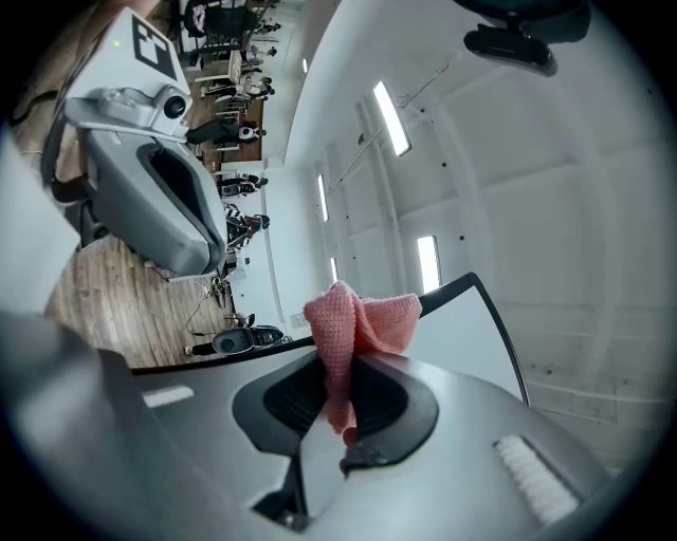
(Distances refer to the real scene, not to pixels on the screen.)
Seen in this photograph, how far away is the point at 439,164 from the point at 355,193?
1.94 metres

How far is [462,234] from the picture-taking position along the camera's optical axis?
5.578 ft

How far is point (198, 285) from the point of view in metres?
2.19

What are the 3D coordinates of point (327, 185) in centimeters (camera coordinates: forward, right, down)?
(395.8, -36.0, -221.5)

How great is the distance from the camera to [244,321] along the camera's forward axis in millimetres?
3501

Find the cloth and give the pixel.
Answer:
[354,316]

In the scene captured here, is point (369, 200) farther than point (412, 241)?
Yes

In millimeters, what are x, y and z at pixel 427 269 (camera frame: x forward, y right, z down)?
(1417, 833, 16)

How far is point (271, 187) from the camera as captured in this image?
4.20 metres

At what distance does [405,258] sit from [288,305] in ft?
11.54

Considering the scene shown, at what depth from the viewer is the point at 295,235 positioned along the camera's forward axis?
177.59 inches

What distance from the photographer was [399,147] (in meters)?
1.35

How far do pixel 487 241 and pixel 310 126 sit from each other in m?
4.10

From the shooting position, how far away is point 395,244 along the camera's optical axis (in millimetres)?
2568

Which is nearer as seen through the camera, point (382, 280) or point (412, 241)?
point (412, 241)

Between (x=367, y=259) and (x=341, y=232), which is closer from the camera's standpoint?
(x=367, y=259)

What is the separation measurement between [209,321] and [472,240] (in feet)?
14.10

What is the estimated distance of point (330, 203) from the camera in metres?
4.14
